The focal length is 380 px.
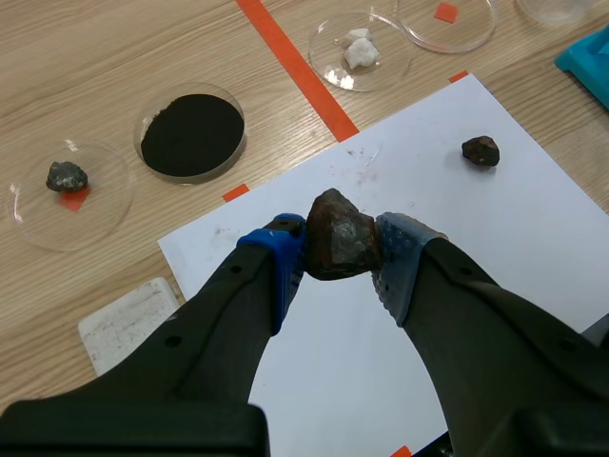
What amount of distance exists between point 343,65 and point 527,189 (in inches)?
7.16

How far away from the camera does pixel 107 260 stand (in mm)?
265

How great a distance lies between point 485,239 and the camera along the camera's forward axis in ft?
0.89

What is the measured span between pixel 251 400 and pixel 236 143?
187 mm

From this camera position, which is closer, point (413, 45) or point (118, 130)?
point (118, 130)

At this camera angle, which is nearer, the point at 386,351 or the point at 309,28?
the point at 386,351

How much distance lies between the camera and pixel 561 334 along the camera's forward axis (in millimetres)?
76

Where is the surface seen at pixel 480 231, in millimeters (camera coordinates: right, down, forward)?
(126, -3, 272)

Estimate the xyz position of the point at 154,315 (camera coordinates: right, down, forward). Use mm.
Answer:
(-98, 51, 237)

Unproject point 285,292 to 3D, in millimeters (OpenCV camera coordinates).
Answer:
(-7, 19, 126)

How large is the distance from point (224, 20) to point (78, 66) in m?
0.14

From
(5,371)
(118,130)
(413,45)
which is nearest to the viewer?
(5,371)

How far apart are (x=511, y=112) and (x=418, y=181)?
0.349 feet

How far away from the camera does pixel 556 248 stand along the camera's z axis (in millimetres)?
268

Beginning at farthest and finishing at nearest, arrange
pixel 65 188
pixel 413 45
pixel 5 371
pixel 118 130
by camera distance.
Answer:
pixel 413 45 → pixel 118 130 → pixel 65 188 → pixel 5 371

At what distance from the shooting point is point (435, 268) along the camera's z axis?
0.345ft

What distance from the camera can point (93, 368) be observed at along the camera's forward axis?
24.2 cm

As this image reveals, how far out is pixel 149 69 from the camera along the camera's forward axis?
0.32 m

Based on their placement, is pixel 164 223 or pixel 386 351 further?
pixel 164 223

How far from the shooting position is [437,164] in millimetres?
291

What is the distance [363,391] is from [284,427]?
0.05m

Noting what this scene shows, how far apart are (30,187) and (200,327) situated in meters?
0.28

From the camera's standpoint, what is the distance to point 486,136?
0.28 metres
